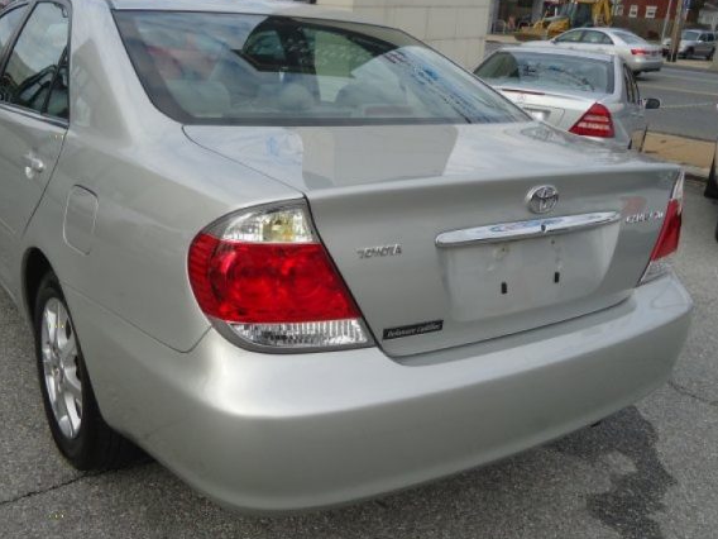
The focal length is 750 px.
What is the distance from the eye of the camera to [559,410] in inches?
87.0

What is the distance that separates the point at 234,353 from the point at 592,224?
45.0 inches

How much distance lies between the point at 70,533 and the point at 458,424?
49.7 inches

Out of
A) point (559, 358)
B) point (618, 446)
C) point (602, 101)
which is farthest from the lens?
point (602, 101)

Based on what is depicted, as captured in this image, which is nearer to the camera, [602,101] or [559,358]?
[559,358]

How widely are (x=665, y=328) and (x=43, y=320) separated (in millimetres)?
2121

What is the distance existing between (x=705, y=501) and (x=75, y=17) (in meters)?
2.88

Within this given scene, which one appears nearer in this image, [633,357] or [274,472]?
[274,472]

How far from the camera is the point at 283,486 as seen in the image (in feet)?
5.85

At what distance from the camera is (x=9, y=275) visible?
116 inches

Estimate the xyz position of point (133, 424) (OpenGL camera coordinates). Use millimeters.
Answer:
(-631, -433, -2062)

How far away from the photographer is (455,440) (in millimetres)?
1967

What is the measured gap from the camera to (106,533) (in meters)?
2.29

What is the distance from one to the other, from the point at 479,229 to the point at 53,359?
63.0 inches

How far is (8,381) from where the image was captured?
3.15m

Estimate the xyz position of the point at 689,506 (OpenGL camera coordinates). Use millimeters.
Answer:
(1152, -830, -2733)

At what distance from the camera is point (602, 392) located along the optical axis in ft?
7.64

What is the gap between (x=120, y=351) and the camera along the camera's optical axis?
2027 millimetres

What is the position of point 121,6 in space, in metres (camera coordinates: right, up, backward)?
(-0.87, 0.97, -2.70)

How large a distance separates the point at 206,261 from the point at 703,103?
1927cm

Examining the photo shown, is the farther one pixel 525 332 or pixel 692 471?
pixel 692 471

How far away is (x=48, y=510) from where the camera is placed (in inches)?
93.0

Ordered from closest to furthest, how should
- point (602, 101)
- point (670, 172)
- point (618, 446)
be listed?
point (670, 172) → point (618, 446) → point (602, 101)
